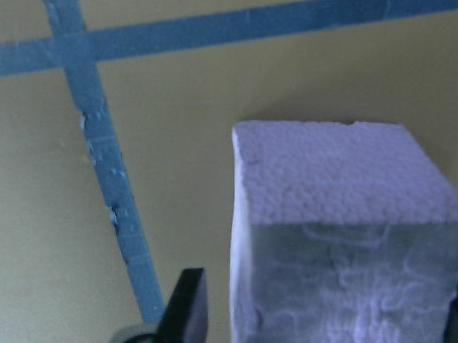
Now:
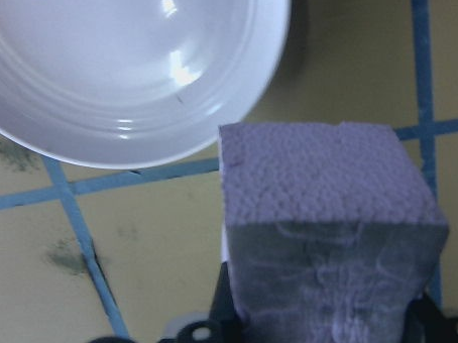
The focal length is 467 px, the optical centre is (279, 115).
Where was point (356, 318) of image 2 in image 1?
moved
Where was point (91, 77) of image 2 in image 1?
out of view
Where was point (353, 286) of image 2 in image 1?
moved
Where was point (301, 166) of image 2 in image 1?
moved
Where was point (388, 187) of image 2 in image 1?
moved
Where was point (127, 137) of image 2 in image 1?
out of view
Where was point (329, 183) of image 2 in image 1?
moved
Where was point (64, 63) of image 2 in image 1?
out of view
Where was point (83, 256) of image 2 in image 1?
out of view
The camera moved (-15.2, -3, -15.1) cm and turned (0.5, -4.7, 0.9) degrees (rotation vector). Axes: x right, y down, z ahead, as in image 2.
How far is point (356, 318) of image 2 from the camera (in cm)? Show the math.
In image 1: it moved, so can't triangulate
Depth ~ 12.5 cm
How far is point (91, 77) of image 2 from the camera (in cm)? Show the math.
In image 1: out of view, so can't triangulate
Depth ~ 27.4 cm
